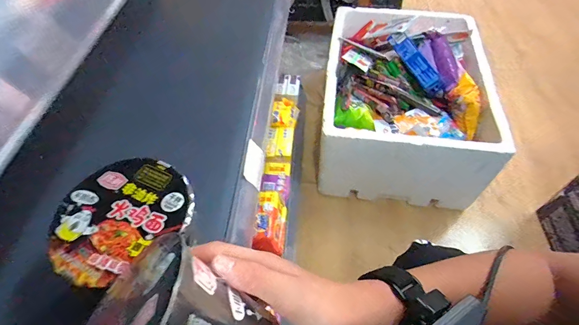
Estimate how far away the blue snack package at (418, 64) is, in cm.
90.8
